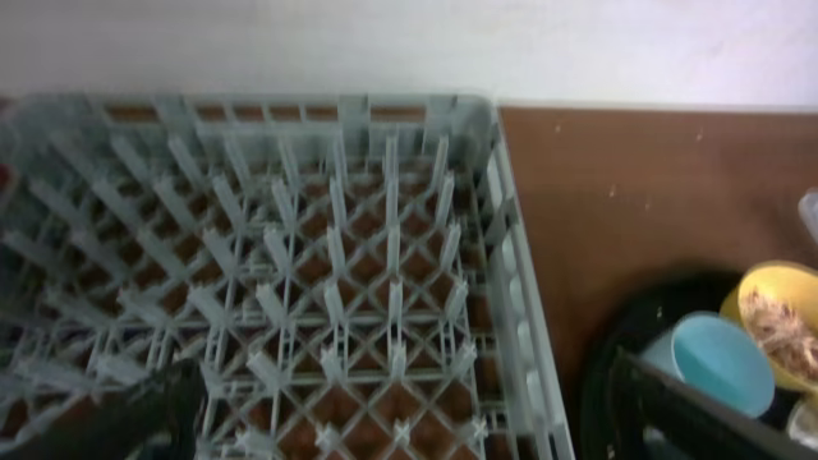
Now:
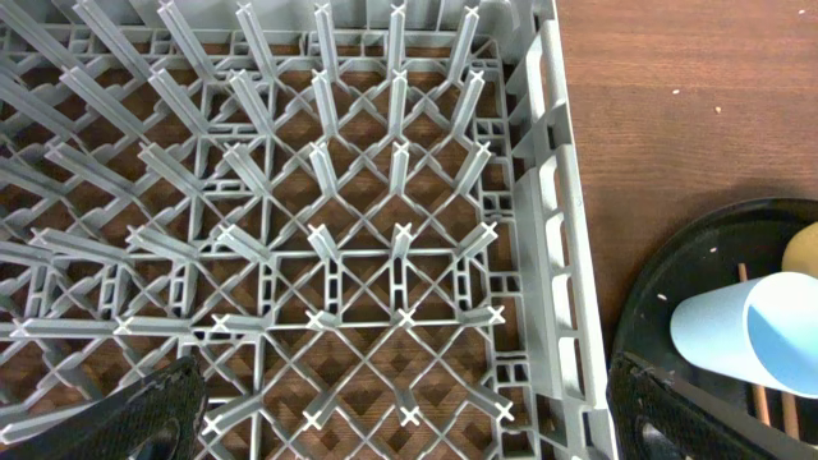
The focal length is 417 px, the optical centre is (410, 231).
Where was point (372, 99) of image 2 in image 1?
[374, 203]
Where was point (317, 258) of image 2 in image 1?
[328, 324]
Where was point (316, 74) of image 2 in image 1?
[332, 182]
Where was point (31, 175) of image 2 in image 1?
[112, 259]
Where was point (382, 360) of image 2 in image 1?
[381, 414]
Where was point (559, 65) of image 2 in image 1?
[508, 171]
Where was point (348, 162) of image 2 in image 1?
[355, 249]
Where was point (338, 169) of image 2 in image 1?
[346, 252]
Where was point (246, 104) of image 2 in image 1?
[279, 203]
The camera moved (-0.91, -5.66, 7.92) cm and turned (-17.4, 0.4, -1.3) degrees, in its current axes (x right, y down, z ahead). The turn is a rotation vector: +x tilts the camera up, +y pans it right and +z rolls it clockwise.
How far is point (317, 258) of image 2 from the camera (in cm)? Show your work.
Match in image 1: (328, 324)
Lens distortion: small
Without the rotation = (328, 324) rotated by (17.4, -0.4, 1.3) degrees = (326, 194)
Parallax in y = 194 − 258 = -64 px
Pixels from centre = 194 − 231 = -37 px
Depth = (focal length × move down − pixels from centre × move ahead) ÷ parallax = (417 × (-5.66) − (-37) × 7.92) ÷ (-64) = (-2360.22 − (-293.04)) ÷ (-64) = -2067.18 ÷ (-64) = 32.3 cm
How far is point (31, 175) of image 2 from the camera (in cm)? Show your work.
Match in image 1: (112, 259)
Lens distortion: small
Without the rotation = (112, 259) rotated by (17.4, -0.4, 1.3) degrees = (100, 123)
Parallax in x = 100 − 31 = 69 px
Pixels from centre = 100 − 410 = -310 px
Depth = (focal length × move right − pixels from centre × move ahead) ÷ parallax = (417 × (-0.91) − (-310) × 7.92) ÷ 69 = (-379.47 − (-2455.2)) ÷ 69 = 2075.73 ÷ 69 = 30.1 cm
